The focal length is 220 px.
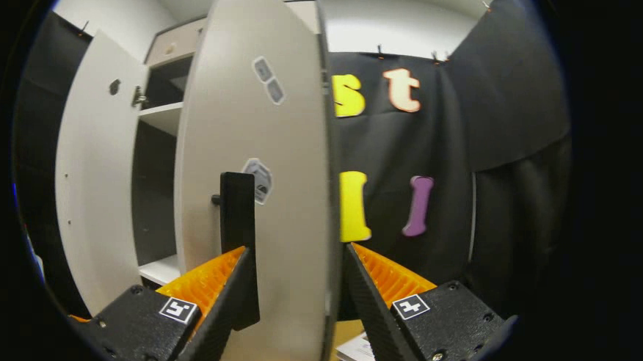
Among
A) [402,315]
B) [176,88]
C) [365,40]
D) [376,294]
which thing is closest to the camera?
[402,315]

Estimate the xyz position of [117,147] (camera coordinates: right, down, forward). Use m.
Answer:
(-0.461, -0.083, 0.333)

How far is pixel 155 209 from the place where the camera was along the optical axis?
50.2 cm

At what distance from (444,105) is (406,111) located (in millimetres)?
250

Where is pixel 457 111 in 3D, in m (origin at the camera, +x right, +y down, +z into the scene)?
(0.682, -0.363, 0.860)

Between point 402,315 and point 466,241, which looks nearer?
point 402,315

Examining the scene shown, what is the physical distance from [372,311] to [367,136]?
2.636ft

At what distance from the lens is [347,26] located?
824 millimetres

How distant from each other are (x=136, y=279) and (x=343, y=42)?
49.27 inches

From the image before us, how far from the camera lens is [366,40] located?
2.677 ft

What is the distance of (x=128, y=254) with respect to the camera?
346 mm

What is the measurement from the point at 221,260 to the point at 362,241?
0.778 metres

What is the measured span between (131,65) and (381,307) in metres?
0.660

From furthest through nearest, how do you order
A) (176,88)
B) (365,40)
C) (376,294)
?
1. (365,40)
2. (176,88)
3. (376,294)

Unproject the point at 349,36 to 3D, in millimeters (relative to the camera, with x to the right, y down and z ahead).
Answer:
(162, -757, 813)

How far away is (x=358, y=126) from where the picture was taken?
0.832 metres

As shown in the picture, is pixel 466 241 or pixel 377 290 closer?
pixel 377 290

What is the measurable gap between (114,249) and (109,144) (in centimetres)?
27.9

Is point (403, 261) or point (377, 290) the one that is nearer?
point (377, 290)

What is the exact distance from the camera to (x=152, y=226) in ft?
1.562

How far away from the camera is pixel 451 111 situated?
85.7cm

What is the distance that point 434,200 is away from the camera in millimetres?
861

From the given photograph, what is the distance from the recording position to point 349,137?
2.722ft
